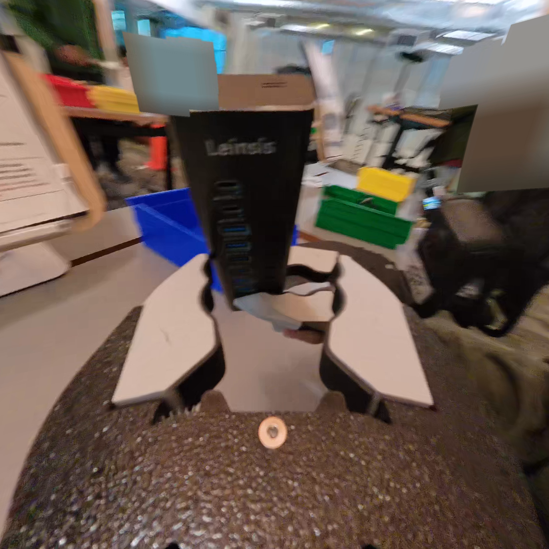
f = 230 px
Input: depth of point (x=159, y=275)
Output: 441 millimeters
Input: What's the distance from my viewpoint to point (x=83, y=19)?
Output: 1548 millimeters
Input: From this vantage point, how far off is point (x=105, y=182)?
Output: 2463 millimeters
